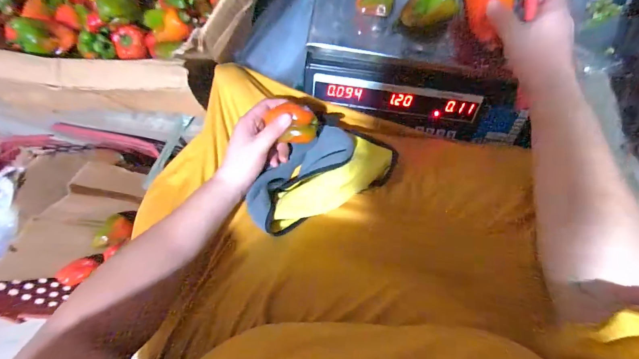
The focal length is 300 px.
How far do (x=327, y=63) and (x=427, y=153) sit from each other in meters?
0.186

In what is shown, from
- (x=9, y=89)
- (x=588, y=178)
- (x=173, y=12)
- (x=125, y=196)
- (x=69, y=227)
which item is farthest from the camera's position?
(x=125, y=196)

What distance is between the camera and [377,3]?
0.364 metres

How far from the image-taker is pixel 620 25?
1.618 feet

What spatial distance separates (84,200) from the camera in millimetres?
601

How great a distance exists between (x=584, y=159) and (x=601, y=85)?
357 millimetres

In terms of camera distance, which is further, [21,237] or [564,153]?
[21,237]

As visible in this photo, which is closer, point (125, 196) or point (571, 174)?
point (571, 174)

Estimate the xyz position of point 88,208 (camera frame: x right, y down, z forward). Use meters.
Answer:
(-0.481, 0.060, 0.615)

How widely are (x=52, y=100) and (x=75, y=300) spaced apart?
1.155ft

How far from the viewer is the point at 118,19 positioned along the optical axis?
393 millimetres

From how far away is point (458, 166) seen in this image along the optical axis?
0.371m

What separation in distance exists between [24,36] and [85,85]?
10.2 cm

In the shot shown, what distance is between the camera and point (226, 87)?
40.5cm

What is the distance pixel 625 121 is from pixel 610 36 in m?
0.145

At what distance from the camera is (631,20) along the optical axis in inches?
19.30

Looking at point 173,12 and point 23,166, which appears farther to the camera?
point 23,166

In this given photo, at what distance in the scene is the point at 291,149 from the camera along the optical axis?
40.0 centimetres

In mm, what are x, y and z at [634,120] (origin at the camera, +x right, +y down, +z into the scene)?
(506, -95, 475)

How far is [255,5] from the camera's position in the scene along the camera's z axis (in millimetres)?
477

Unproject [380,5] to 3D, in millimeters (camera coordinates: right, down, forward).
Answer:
(75, -215, 363)

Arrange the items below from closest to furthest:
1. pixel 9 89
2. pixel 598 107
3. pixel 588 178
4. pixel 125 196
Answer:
pixel 588 178 → pixel 9 89 → pixel 598 107 → pixel 125 196

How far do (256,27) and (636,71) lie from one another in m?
0.607
